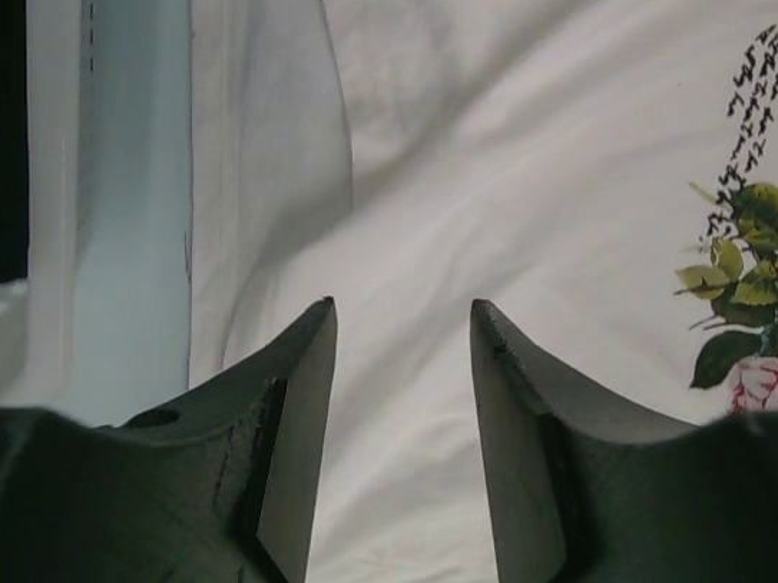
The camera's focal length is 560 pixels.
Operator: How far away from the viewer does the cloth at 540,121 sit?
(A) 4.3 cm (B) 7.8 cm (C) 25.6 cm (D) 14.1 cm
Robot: (C)
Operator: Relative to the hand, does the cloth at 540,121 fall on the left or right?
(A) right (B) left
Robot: (A)
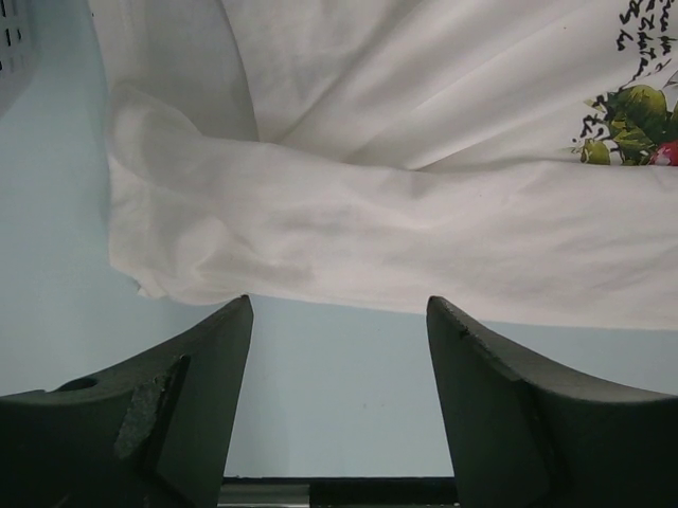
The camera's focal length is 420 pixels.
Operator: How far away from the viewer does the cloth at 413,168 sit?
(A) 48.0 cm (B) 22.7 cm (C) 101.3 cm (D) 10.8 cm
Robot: (B)
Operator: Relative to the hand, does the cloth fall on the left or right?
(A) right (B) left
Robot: (A)
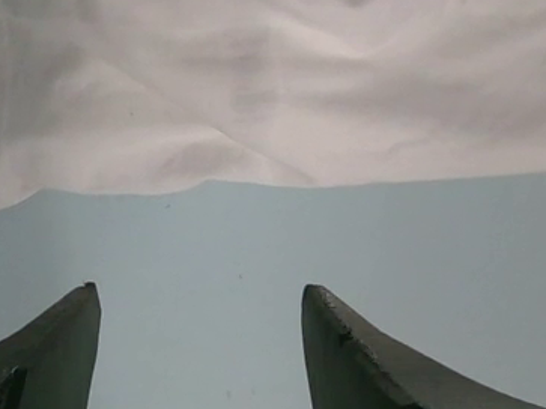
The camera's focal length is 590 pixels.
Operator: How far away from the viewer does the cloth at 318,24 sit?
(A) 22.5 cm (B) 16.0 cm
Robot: (A)
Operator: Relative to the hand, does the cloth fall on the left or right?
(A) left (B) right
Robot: (B)
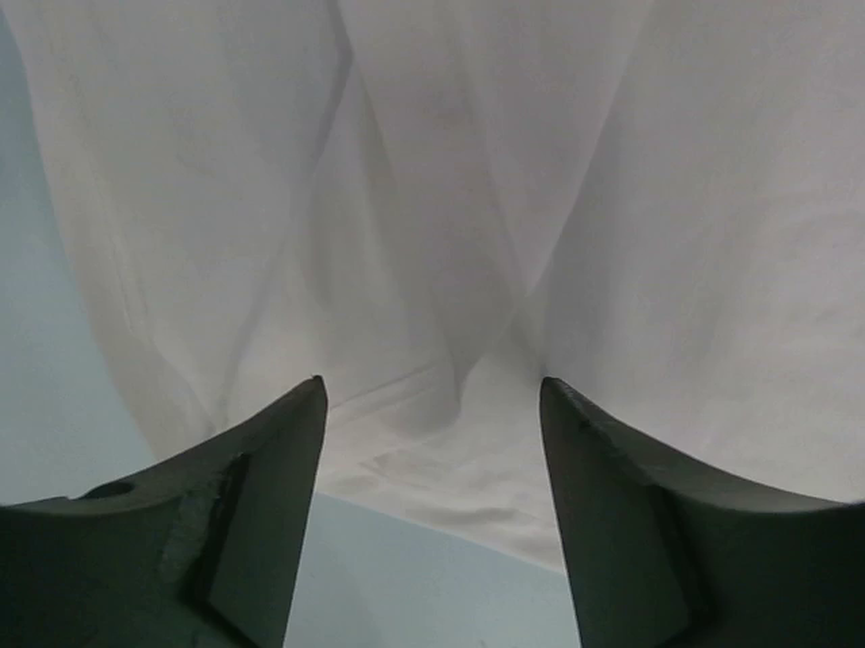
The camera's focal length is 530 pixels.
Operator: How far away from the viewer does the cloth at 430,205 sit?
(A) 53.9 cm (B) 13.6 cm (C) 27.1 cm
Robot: (B)
